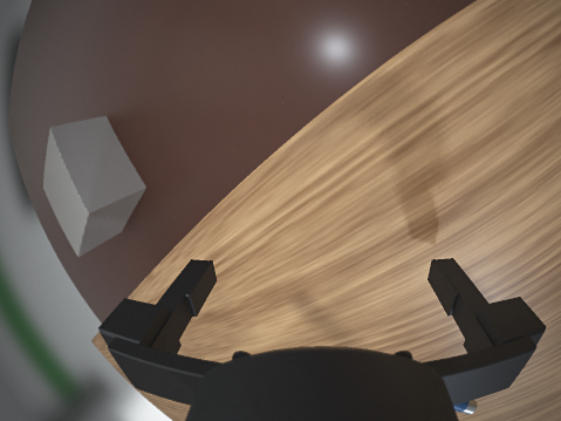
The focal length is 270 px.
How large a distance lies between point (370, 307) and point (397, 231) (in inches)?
2.13

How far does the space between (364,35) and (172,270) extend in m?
0.929

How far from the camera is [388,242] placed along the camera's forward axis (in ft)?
0.414

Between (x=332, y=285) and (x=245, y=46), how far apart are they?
1071 millimetres

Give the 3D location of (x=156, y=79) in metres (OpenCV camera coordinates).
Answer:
(-0.670, -0.663, 1.171)

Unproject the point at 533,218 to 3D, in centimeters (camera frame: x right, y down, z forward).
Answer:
(12.4, 0.6, 8.9)

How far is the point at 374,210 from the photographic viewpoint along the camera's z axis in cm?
12.3

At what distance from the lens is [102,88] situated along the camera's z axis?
138.2 cm

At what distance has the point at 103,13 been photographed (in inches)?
46.38

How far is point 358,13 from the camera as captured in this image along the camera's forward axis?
2.372 feet

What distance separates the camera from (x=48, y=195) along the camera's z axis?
138.4 centimetres

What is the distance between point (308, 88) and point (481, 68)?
916 millimetres

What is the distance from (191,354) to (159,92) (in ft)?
4.291

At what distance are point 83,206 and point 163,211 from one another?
489mm

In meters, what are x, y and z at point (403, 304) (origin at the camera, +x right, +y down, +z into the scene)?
(0.070, 0.056, 0.136)

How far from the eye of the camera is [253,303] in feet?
0.601

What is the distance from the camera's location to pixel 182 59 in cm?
107.0

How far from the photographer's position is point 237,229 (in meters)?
0.162
